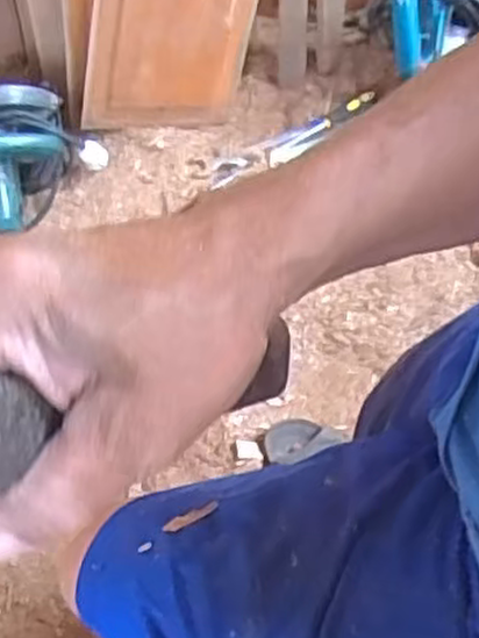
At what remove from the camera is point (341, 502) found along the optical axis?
0.53 meters

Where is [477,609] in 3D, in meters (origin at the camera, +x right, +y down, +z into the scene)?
(0.126, 0.155, 0.450)

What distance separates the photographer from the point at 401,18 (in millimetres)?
1409

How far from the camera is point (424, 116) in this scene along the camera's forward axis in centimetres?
30.1

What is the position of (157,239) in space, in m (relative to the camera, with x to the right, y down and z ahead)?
(-0.025, -0.023, 0.260)

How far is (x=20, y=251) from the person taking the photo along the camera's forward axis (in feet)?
0.77

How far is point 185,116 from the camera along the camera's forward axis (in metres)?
1.49

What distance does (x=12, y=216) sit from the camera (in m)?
1.35

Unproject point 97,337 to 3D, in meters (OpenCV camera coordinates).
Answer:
(-0.039, 0.005, 0.232)

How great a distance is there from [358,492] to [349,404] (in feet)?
2.82

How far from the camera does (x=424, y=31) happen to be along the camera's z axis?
1.43 meters

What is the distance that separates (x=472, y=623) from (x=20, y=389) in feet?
1.04

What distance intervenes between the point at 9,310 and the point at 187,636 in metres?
0.36

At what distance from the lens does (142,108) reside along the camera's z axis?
4.756ft

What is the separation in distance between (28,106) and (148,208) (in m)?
0.25

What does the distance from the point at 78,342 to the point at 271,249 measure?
0.221 feet

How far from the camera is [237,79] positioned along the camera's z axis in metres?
1.51

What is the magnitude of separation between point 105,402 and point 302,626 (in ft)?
0.98
